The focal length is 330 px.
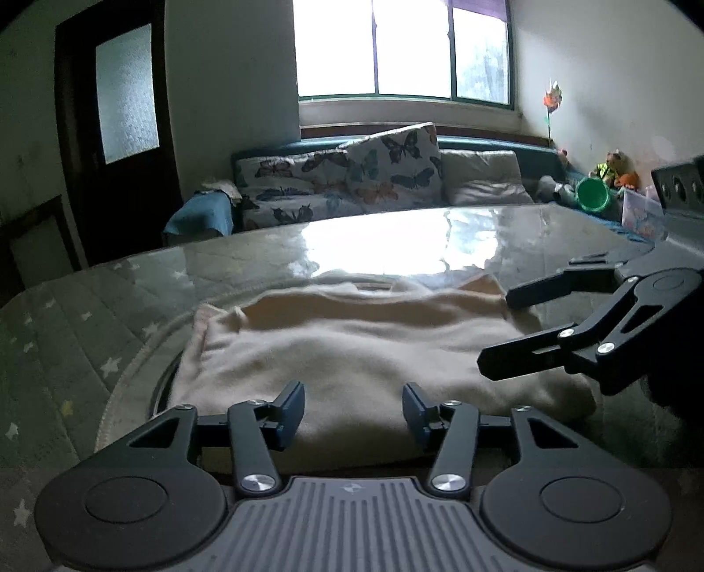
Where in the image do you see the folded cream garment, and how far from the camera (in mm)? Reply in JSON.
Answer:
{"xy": [352, 348], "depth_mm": 207}

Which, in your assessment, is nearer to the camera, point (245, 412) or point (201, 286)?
point (245, 412)

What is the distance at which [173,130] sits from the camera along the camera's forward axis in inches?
58.10

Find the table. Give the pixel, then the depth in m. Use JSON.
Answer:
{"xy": [132, 282], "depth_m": 0.366}

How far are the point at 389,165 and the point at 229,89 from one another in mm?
1018

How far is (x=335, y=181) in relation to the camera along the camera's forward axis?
1.588m

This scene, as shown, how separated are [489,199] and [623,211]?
0.824 metres

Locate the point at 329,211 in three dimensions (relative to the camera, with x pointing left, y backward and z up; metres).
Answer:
(0.116, -1.508, 0.465)

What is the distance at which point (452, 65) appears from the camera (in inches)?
80.86

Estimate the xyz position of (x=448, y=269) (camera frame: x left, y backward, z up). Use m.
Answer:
(-0.103, -0.345, 0.044)

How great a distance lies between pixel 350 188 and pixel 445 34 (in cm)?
185.4

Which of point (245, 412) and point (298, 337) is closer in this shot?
point (245, 412)

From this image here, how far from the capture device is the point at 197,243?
458 mm

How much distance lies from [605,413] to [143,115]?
8.383 ft

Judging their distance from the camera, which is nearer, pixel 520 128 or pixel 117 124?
pixel 117 124

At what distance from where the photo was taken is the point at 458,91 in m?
2.182

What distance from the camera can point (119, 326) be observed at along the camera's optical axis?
277 mm

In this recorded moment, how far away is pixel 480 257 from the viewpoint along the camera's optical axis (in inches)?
14.56

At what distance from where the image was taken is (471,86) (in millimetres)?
2165
